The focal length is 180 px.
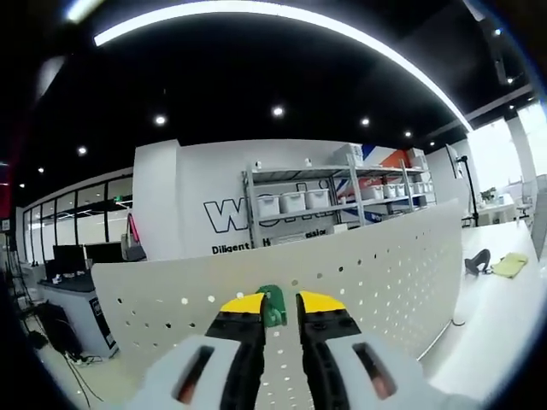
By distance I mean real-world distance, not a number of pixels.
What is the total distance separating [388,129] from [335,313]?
437.5cm

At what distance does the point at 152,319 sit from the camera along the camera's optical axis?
0.383 feet

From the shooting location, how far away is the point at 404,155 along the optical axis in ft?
12.82

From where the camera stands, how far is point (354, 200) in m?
2.82

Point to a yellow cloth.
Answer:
(510, 265)

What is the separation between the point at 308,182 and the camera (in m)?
2.92

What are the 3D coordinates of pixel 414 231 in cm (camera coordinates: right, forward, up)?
(20.4, 21.4, -3.3)

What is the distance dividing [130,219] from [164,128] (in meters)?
1.53

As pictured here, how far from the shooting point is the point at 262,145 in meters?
2.83

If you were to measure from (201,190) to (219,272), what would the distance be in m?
2.56

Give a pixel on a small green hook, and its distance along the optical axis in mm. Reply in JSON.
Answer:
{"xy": [273, 306], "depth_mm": 149}

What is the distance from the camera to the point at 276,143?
114.15 inches

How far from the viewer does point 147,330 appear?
0.11m

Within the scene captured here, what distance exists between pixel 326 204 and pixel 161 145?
2.49m

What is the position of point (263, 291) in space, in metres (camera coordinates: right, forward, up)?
(-0.013, 0.149, -0.074)

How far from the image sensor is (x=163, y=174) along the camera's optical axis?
2070mm

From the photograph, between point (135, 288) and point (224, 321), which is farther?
point (135, 288)

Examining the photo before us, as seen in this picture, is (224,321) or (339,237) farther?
(339,237)

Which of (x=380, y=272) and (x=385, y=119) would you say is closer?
(x=380, y=272)
